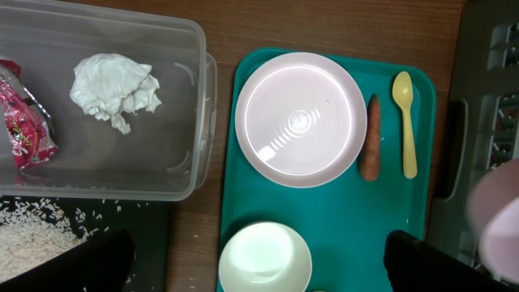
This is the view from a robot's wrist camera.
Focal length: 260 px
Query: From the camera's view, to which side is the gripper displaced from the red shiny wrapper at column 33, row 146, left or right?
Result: Right.
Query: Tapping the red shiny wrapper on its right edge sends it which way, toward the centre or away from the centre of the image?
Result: Away from the centre.
